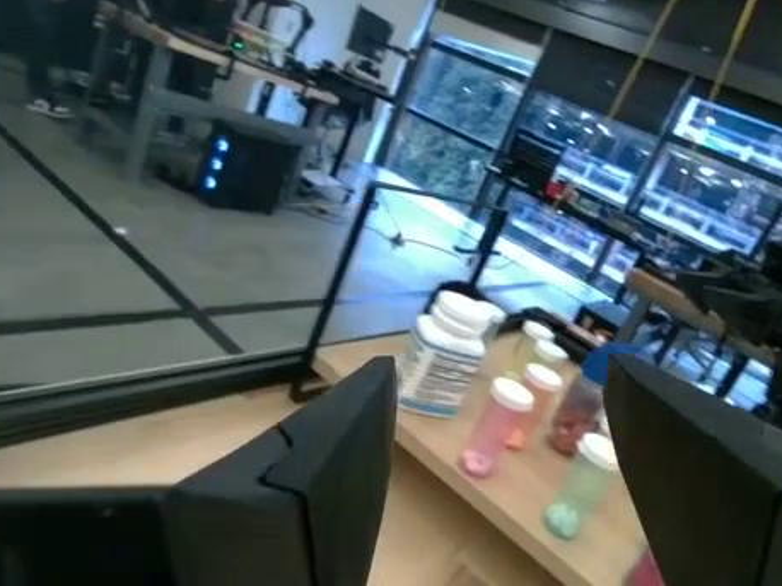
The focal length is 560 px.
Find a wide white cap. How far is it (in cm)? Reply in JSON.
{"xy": [509, 392], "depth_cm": 34.0}
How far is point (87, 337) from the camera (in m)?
1.718
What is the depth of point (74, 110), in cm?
299.4
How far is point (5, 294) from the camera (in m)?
1.737
